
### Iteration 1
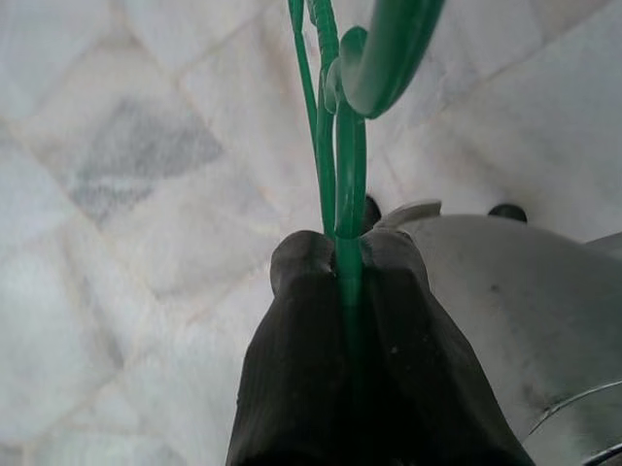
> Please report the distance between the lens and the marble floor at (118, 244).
Approximately 628 mm.

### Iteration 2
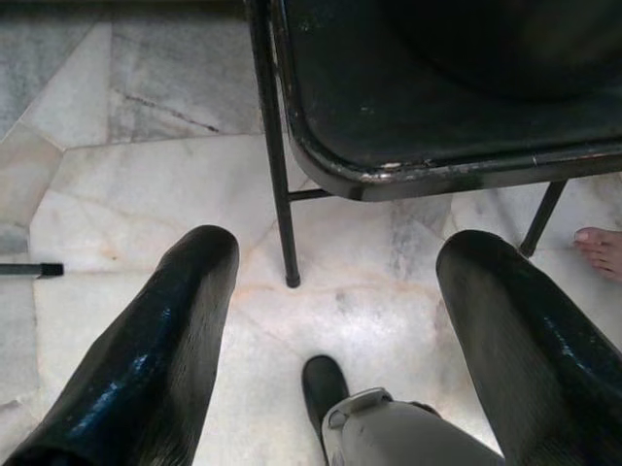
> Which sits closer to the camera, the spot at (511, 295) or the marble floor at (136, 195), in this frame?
The spot at (511, 295), it seems.
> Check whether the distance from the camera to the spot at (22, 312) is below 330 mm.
no
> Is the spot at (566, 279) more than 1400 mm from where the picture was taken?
no
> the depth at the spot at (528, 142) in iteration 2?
Roughly 264 mm.
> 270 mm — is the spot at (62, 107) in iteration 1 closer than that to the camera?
no
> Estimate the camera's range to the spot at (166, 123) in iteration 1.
The camera is 598 mm from the spot at (166, 123) in iteration 1.
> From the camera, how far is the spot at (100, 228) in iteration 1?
The camera is 625 mm from the spot at (100, 228) in iteration 1.
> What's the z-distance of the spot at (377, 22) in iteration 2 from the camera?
287 mm, roughly.
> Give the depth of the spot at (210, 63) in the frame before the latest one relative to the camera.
Estimated at 585 mm.
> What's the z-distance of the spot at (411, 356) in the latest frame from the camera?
I'd estimate 633 mm.
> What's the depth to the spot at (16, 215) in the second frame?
Somewhere near 675 mm.
